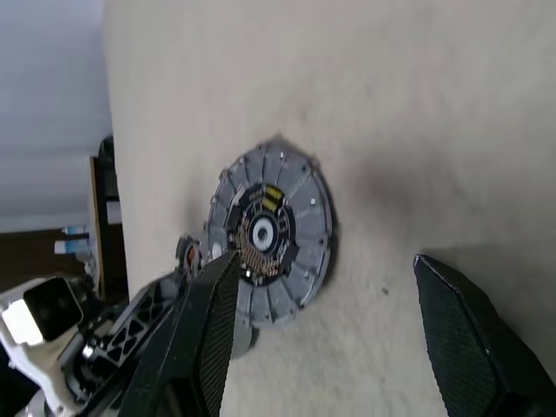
### So how far away from us is point (355, 42) in this picture?
About 116 millimetres

### Say how far point (506, 120) is from point (355, 42).
About 58 millimetres

### Depth of point (94, 395) minus depth of point (506, 120)?
About 85 millimetres

### I'd like the distance from the camera to point (358, 246).
About 120 millimetres

### Depth reading at point (516, 69)?
About 79 millimetres

### In this photo, does point (502, 248) lie less than 200 millimetres from the point the shot was taken from? (yes/no)
Yes

### What's the z-distance of point (224, 321) from the camera?
About 80 millimetres

### Any idea how far point (224, 321) is from point (94, 395)?
About 132 millimetres

